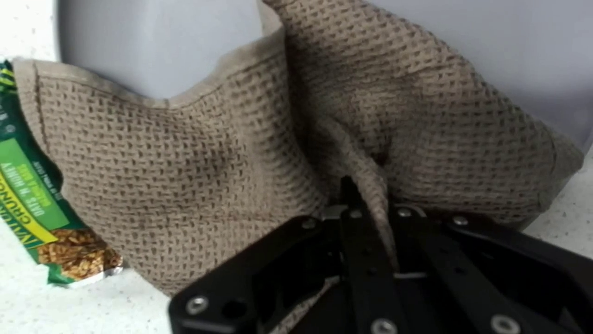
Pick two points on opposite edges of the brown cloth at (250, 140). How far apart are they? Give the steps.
Physical size ≈ 20.0 cm
Endpoints: (64, 179), (495, 89)
Size in the image = √((495 - 64)² + (179 - 89)²) = 440 px
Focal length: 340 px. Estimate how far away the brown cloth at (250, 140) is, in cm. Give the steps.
Distance from the camera = focal length · physical size / size in the image = 340 · 20.0 / 440 = 15.5 cm
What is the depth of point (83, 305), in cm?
24.0
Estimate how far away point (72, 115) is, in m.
0.16
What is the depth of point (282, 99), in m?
0.14
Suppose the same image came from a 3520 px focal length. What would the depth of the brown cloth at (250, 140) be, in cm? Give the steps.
Distance from the camera = focal length · physical size / size in the image = 3520 · 20.0 / 440 = 160.0 cm
